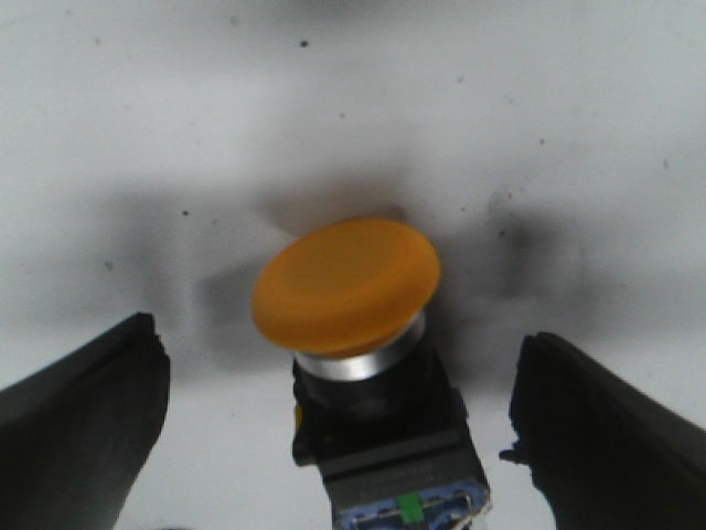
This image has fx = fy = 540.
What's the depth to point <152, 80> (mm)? The distance between the lens and point <152, 80> is 107 mm.
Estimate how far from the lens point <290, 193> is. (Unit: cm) Seen from the camera, point <290, 193> lies at a depth of 12 cm.
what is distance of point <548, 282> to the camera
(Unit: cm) The range from the camera to point <548, 282> is 13 cm.
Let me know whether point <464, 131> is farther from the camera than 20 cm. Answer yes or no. No
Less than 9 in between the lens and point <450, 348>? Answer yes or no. Yes
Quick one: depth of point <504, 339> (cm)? The camera sees point <504, 339> at a depth of 14 cm.
